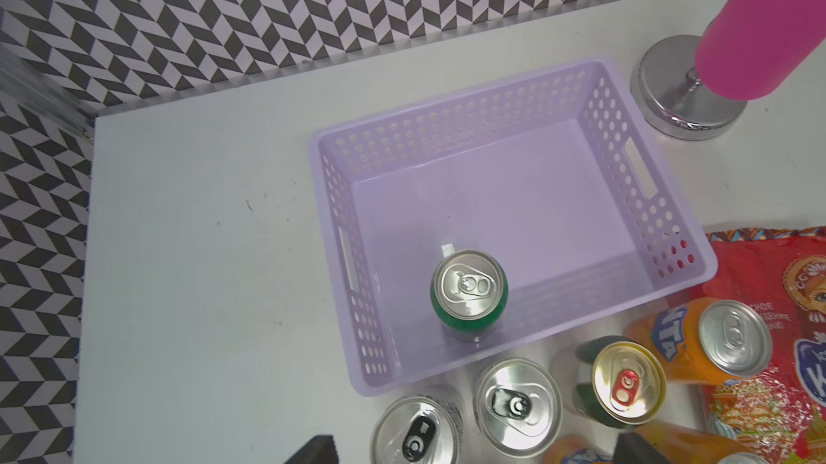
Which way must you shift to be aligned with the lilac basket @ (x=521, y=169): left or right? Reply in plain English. It's right for the lilac basket @ (x=521, y=169).
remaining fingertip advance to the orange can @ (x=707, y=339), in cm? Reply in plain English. The orange can @ (x=707, y=339): 12.4 cm.
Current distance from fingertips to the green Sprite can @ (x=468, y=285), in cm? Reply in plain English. 15.6 cm from the fingertips.
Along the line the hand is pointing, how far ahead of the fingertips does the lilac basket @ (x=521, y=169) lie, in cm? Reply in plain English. 34.8 cm ahead.
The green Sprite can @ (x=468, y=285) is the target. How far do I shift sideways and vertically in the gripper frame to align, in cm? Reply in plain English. It's 1.0 cm right and 3.9 cm down.
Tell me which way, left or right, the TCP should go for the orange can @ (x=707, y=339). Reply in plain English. It's right for the orange can @ (x=707, y=339).
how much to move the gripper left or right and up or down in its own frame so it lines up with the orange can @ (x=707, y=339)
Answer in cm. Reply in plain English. Move the gripper 18.9 cm right and 6.6 cm down.
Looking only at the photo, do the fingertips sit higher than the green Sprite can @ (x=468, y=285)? No.
